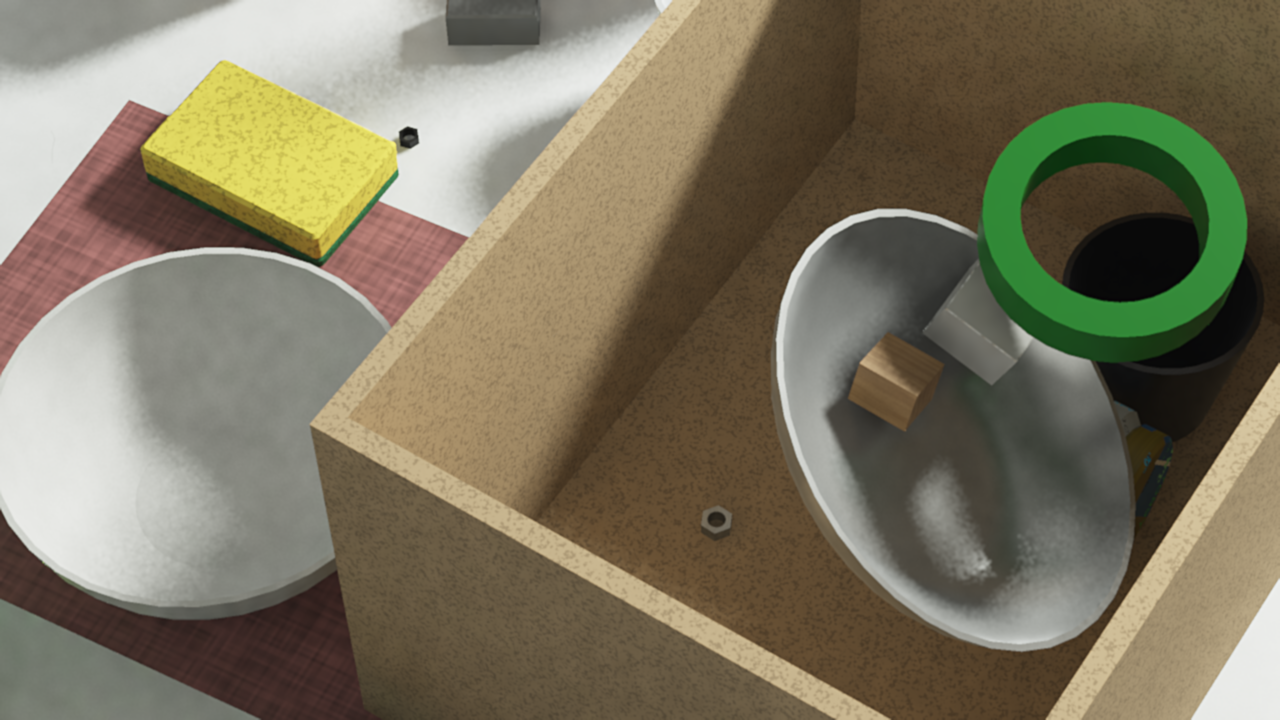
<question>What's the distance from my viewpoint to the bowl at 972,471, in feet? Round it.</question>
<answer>4 feet</answer>
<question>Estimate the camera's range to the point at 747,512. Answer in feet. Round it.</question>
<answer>5 feet</answer>
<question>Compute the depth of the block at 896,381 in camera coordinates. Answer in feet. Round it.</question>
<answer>4 feet</answer>
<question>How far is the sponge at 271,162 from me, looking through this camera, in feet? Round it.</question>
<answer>5 feet</answer>
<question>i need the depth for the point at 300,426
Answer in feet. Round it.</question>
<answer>5 feet</answer>
